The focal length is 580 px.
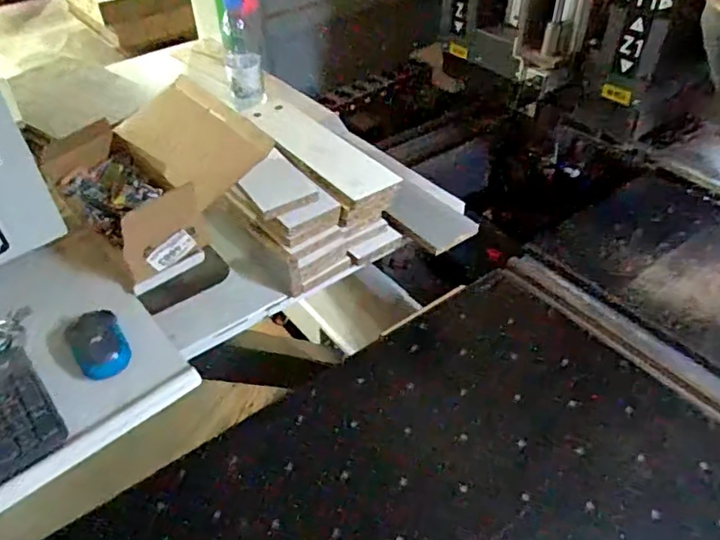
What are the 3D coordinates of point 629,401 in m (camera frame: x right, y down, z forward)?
(0.357, 0.176, 0.781)

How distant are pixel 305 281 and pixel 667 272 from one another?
1.986 ft

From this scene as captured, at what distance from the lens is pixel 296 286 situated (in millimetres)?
753

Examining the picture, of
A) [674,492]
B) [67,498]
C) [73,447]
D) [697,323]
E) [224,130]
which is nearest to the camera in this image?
[73,447]

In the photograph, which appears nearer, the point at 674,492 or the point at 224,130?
the point at 674,492

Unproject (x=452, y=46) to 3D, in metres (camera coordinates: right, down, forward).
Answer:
(0.199, -0.483, 1.262)

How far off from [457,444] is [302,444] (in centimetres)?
19.6

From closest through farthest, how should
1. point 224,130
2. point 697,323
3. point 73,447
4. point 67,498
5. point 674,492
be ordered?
point 73,447, point 674,492, point 224,130, point 697,323, point 67,498

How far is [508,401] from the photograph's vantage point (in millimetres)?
773

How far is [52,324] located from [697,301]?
2.989ft

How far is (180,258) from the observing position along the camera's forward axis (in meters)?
0.723

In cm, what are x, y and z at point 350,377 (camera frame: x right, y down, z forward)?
(-1.4, 14.8, 79.0)

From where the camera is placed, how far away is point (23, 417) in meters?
0.567

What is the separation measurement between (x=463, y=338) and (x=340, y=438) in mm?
244

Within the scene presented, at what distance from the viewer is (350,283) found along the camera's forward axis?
1.521 metres

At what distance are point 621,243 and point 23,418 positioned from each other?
0.931 m

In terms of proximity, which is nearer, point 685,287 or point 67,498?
point 685,287

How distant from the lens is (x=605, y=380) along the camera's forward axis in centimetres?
81.1

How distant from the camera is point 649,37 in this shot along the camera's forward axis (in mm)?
928

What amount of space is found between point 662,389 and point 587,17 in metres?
0.625

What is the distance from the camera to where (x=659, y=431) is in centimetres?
74.1

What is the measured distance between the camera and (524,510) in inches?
26.29

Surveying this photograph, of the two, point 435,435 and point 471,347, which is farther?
point 471,347
